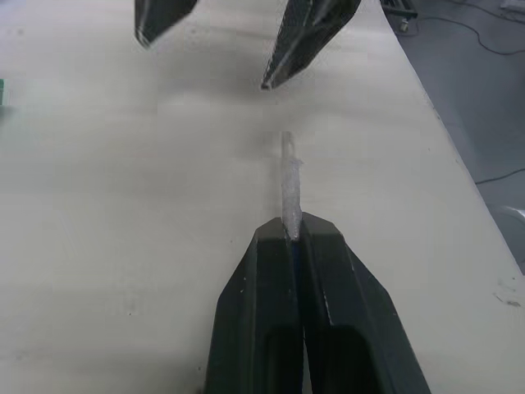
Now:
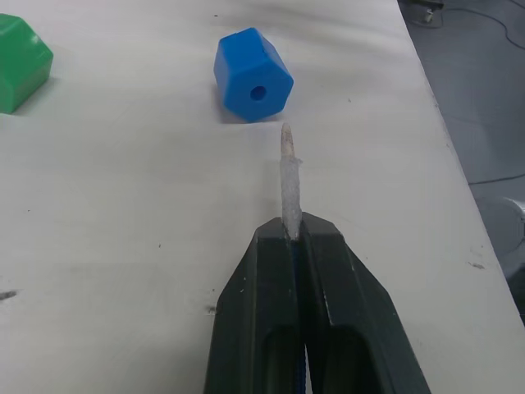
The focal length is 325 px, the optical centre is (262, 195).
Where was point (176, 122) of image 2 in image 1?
[151, 152]
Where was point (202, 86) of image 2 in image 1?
[180, 109]
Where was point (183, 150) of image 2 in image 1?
[160, 186]
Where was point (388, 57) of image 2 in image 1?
[380, 67]
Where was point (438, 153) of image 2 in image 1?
[447, 169]
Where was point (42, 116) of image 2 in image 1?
out of view
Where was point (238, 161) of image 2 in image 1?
[224, 195]
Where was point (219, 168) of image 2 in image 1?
[203, 205]
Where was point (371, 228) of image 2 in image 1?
[385, 266]
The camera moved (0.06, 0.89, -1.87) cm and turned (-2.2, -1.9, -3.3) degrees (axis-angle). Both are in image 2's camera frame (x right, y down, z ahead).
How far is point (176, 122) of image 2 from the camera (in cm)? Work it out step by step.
Same point in image 1: (151, 152)
Lens distortion: small
Without the rotation = (151, 152) rotated by (2.2, 1.9, 3.3) degrees = (165, 134)
Shift in y = 134 − 122 = 12 px
Pixels from centre = 134 − 195 = -61 px
Depth = (focal length × move down − pixels from centre × move ahead) ÷ shift = (325 × 0.89 − (-61) × (-1.87)) ÷ 12 = (289.25 − 114.07) ÷ 12 = 175.18 ÷ 12 = 14.6 cm
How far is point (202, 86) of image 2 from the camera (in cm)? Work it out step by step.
Same point in image 1: (180, 109)
Lens distortion: small
Without the rotation = (180, 109) rotated by (2.2, 1.9, 3.3) degrees = (196, 92)
Shift in x = 196 − 202 = -6 px, too small to triangulate
Depth by eye ≈ 16.5 cm
